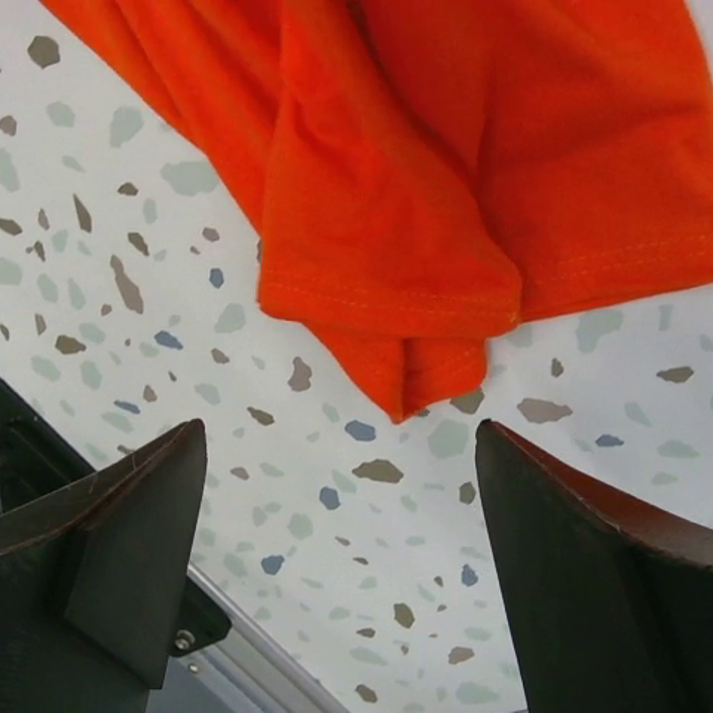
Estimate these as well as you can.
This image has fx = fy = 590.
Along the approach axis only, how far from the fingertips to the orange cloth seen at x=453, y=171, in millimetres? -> 100 millimetres
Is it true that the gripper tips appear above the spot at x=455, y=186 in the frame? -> no
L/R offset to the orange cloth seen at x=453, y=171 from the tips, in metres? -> right by 0.039 metres
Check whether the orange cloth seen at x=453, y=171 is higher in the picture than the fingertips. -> yes
